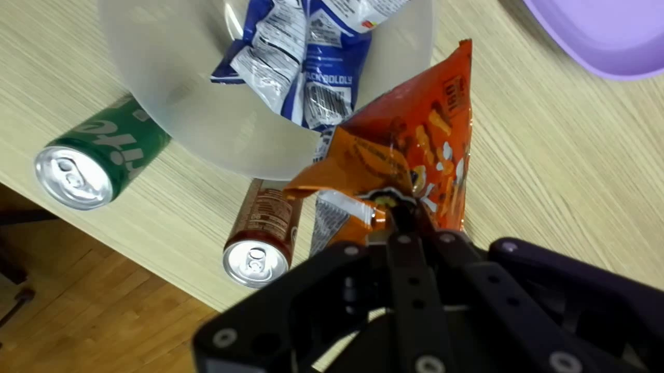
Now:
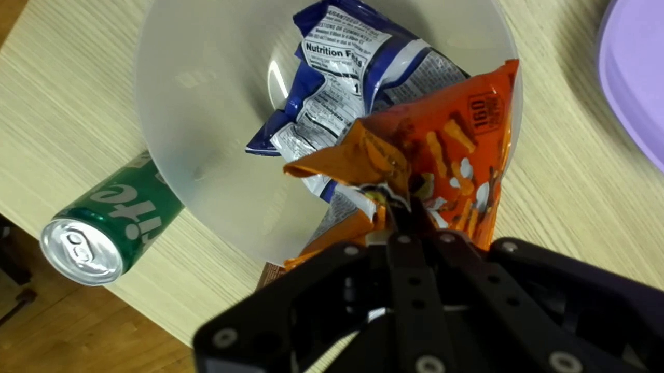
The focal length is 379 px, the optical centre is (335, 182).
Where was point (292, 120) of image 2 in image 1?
[248, 44]
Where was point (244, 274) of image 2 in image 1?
[228, 212]
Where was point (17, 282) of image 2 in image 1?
[14, 281]
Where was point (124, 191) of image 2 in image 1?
[105, 125]
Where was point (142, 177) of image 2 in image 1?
[120, 116]
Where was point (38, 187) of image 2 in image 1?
[24, 146]
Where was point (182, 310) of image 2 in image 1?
[175, 255]
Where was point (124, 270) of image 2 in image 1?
[114, 196]
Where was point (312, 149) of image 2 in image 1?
[269, 70]
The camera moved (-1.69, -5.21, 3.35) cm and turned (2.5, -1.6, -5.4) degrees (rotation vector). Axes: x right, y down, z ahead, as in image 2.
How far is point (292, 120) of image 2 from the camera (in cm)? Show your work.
In image 1: (248, 44)
Lens distortion: small
With the camera's turn undone = (248, 44) rotated by (-2.5, 1.6, 5.4) degrees = (273, 56)
Disparity in y = 56 - 120 = -64 px
Pixels from centre = 56 - 182 = -126 px
Depth = (focal length · move down - pixels from centre · move ahead) / disparity = (379 · (-5.21) - (-126) · 3.35) / (-64) = (-1974.59 - (-422.1)) / (-64) = -1552.49 / (-64) = 24.3 cm
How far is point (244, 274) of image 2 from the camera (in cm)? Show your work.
In image 1: (228, 212)
Lens distortion: small
With the camera's turn undone = (228, 212) rotated by (-2.5, 1.6, 5.4) degrees = (236, 219)
Disparity in y = 219 - 274 = -55 px
Pixels from centre = 219 - 182 = 37 px
Depth = (focal length · move down - pixels from centre · move ahead) / disparity = (379 · (-5.21) - 37 · 3.35) / (-55) = (-1974.59 - 123.95) / (-55) = -2098.54 / (-55) = 38.2 cm
